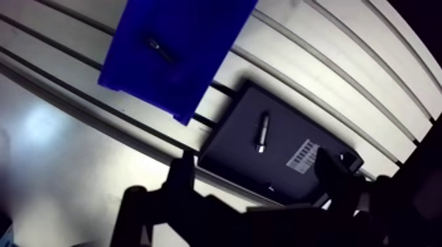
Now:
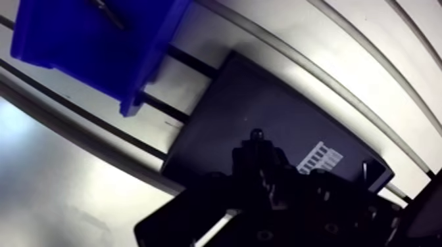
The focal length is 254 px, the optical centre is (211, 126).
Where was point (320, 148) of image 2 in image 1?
[308, 144]
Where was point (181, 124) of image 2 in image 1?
[210, 129]
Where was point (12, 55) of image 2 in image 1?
[98, 82]
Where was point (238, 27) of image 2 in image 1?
[251, 63]
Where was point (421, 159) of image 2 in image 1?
[390, 152]
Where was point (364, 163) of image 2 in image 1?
[341, 154]
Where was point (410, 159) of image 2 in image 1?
[379, 152]
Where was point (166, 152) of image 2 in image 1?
[198, 149]
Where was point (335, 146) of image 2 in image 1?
[318, 142]
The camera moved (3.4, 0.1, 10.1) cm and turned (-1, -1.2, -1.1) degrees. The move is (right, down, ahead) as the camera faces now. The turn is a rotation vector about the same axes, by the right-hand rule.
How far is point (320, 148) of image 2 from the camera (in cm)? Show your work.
Same point in image 1: (308, 144)
Lens distortion: too large to triangulate
Depth by eye ≈ 23.0 cm
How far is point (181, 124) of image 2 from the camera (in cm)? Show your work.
Same point in image 1: (210, 129)
Lens distortion: small
Without the rotation = (210, 129) rotated by (1, 1.2, 1.1) degrees = (215, 125)
Parallax in x = 215 - 181 = 34 px
Pixels from centre = 215 - 211 = 4 px
Depth = (focal length × move right - pixels from centre × move ahead) / parallax = (254 × 3.4 - 4 × 10.1) / 34 = (863.6 - 40.4) / 34 = 823.2 / 34 = 24.2 cm
